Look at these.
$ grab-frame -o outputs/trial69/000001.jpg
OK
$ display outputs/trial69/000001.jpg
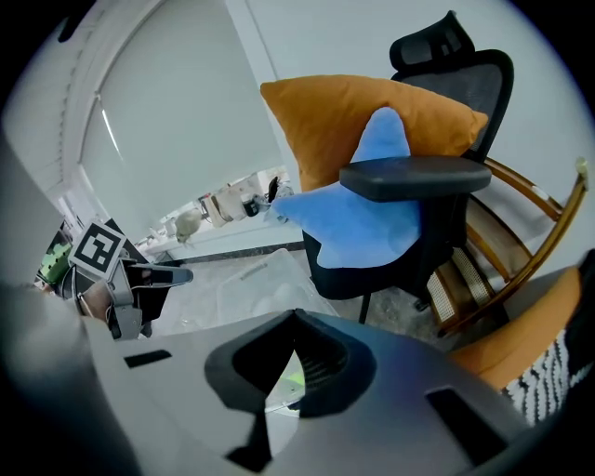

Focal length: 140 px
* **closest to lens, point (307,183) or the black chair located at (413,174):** black chair located at (413,174)
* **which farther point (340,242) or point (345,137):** point (340,242)
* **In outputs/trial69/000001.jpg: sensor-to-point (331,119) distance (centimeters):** 14.7
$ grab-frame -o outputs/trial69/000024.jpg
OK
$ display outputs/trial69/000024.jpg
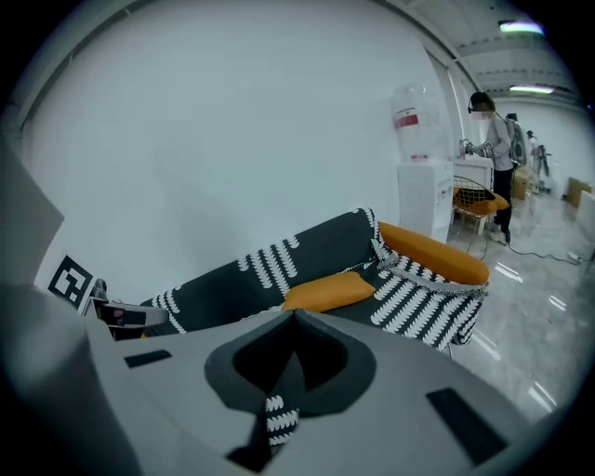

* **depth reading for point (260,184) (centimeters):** 58.0
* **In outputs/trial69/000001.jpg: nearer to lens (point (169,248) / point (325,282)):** point (325,282)
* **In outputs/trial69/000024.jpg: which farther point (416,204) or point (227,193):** point (416,204)
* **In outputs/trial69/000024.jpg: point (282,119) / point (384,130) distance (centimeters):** 63.1
